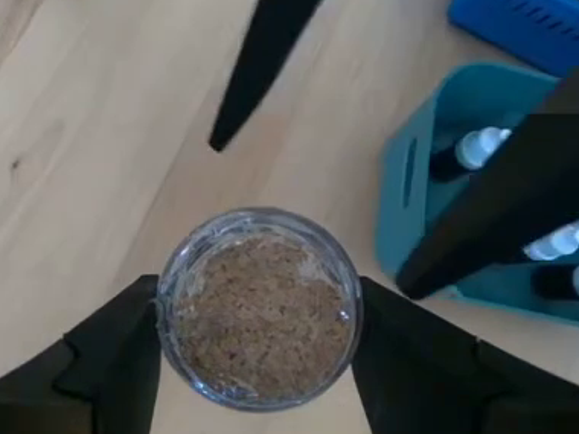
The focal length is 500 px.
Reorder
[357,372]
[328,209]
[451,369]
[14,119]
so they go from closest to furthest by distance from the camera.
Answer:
1. [451,369]
2. [357,372]
3. [14,119]
4. [328,209]

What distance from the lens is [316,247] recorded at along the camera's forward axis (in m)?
0.09

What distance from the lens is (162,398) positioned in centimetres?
21.8

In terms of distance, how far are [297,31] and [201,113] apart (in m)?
0.16

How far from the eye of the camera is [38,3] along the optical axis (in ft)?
0.75

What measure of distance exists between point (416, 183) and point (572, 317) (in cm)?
12.9

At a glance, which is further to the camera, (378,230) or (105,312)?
(378,230)

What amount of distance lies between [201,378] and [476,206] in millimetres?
69

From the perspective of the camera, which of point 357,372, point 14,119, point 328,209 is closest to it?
point 357,372

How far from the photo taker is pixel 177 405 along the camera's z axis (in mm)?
219

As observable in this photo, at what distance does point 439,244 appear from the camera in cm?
11.4

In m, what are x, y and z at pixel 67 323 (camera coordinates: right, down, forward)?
(-0.099, 0.048, 0.210)

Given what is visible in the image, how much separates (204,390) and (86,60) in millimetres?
202

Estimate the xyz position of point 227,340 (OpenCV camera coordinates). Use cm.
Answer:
(-1.1, 2.1, 8.5)

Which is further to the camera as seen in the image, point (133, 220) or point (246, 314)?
point (133, 220)

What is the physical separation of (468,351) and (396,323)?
0.041 feet

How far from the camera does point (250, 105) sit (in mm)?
101

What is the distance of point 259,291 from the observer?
8.6 cm

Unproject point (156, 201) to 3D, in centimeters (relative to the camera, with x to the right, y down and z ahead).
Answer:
(-6.4, -0.7, 23.2)

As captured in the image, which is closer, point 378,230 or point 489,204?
point 489,204

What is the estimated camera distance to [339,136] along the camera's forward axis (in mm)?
268

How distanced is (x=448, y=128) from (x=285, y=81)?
0.09m

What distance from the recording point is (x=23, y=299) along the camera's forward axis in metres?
0.20
